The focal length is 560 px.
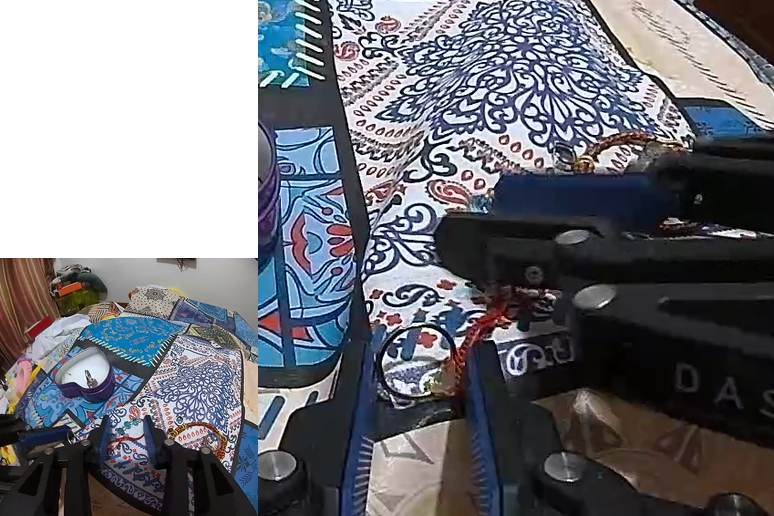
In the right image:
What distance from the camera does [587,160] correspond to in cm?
20.7

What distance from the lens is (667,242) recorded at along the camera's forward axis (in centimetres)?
10.9

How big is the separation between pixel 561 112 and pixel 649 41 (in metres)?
0.189

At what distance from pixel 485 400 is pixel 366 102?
180 mm

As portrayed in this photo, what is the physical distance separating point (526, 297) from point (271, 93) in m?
0.159

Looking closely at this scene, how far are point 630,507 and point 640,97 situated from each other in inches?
8.65

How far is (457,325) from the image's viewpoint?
0.136 metres

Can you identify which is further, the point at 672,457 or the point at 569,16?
the point at 569,16

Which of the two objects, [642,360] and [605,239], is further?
[605,239]

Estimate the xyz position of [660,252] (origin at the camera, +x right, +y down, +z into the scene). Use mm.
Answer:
(28, -1, 106)

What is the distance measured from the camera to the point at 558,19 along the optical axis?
0.888ft

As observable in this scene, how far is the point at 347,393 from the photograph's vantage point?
98 mm

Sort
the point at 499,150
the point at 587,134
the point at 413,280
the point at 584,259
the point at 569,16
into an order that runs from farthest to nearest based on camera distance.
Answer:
the point at 569,16
the point at 587,134
the point at 499,150
the point at 413,280
the point at 584,259

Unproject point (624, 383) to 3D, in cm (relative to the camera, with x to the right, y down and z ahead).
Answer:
(1.8, 2.1, 9.0)

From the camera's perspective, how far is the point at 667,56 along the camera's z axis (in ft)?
1.176

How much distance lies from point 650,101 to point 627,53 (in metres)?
0.056

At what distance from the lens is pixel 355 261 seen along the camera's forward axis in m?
0.182

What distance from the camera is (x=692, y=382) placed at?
83mm

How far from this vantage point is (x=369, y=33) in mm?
276

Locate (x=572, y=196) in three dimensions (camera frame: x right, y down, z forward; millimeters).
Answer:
(16, -18, 161)

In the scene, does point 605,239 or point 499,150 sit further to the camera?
point 499,150

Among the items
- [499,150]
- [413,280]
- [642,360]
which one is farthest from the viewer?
[499,150]

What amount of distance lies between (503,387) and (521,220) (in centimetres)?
4.5
